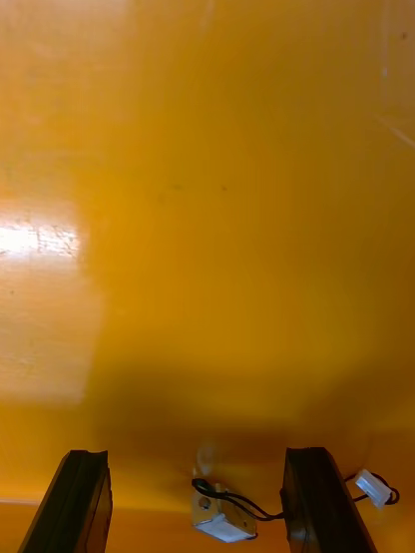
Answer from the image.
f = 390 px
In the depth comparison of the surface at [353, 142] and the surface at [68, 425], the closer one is the surface at [353, 142].
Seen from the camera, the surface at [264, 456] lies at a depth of 0.11 m.
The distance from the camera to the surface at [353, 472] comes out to 0.12 m.
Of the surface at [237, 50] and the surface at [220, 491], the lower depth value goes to the surface at [237, 50].
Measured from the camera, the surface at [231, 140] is 0.06 m away.
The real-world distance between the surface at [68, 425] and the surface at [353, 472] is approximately 0.08 m.
